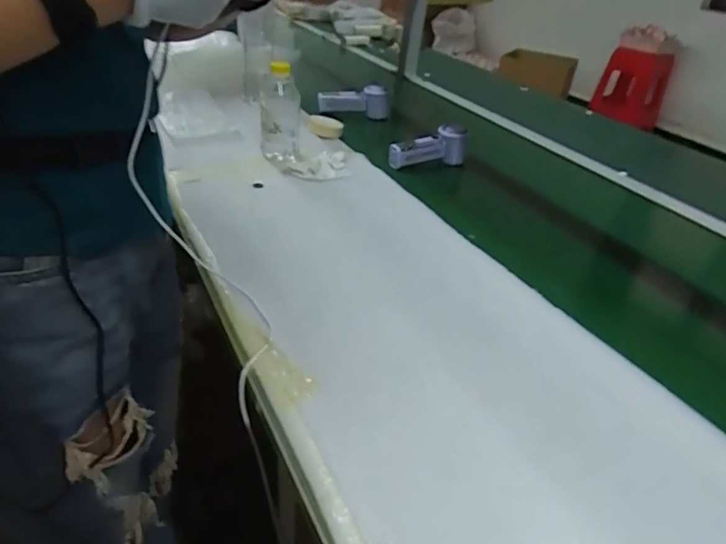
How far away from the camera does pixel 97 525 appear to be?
21.58 inches

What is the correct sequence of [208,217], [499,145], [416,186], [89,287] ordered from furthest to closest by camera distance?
[499,145] > [416,186] > [208,217] > [89,287]

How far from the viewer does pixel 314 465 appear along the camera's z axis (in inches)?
13.87

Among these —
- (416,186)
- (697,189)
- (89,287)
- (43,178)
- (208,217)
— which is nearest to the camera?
(43,178)

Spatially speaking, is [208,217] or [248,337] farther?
[208,217]

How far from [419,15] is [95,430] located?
3.697 ft

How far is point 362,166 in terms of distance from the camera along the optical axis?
800mm

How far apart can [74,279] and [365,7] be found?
1.571 metres

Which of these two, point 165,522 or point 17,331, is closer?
point 17,331

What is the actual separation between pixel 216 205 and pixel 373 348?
1.090 ft

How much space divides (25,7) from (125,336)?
30.1cm

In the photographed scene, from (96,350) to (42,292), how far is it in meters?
0.079

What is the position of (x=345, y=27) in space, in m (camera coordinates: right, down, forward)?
(-0.062, -0.861, 1.740)

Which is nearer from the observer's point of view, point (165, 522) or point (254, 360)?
point (254, 360)

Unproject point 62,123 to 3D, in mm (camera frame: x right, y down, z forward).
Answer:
(-238, -118, 393)

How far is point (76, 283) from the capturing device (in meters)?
0.431

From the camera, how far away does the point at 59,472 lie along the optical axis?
0.475 metres

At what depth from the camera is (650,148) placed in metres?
1.869

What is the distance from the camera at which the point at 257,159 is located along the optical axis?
0.836 meters

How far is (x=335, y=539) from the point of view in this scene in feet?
1.056

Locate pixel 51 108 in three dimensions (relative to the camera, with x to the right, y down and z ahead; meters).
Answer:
(-0.234, -0.123, 0.372)

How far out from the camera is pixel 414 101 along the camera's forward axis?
1.273m

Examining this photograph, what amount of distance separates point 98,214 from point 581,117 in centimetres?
182.4
